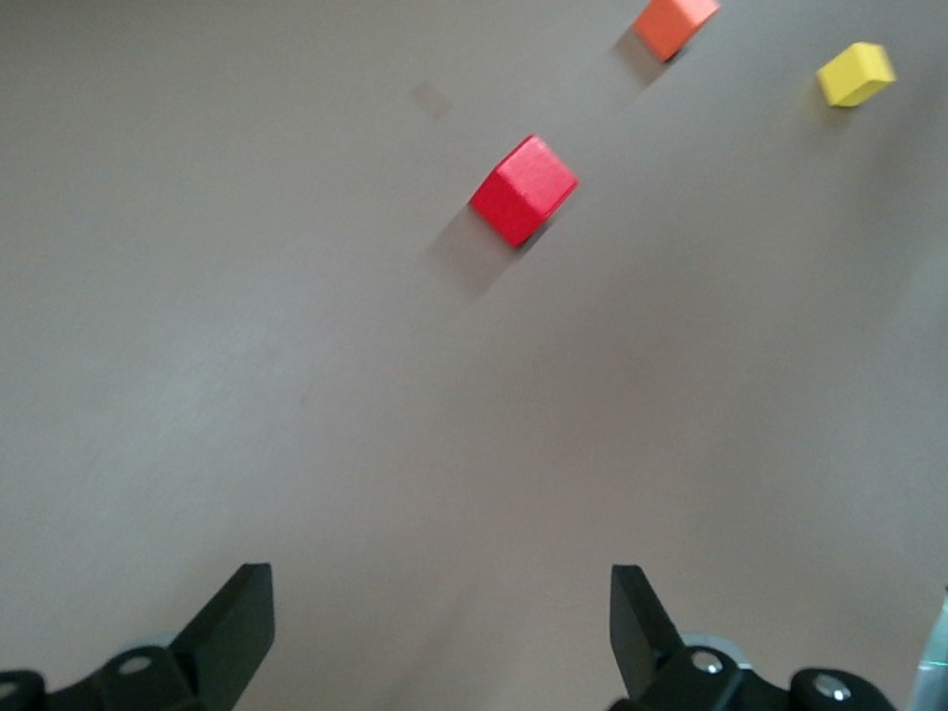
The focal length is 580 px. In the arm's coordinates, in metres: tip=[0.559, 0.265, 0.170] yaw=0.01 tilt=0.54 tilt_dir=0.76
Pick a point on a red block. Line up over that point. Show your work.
Red block: at (531, 181)
Going straight down, the gripper lands at: (335, 551)
Gap right in the picture ≈ 0.113 m
Gap up in the picture ≈ 0.241 m
Picture right, in the arm's axes = (cos(yaw), sin(yaw)) = (cos(0.01), sin(0.01)) = (1.000, 0.010)
Picture up, in the arm's axes = (-sin(yaw), cos(yaw)) = (-0.010, 1.000)
Move = gap right × picture right + gap up × picture up = 0.113 × (1.000, 0.010) + 0.241 × (-0.010, 1.000) = (0.111, 0.242) m
Target = tip + move = (0.559, 0.265) + (0.111, 0.242) = (0.670, 0.507) m
Length of the move = √(0.111² + 0.242²) = 0.266 m
Already lined up (within 0.02 m)? 0.266 ≥ 0.02, so no
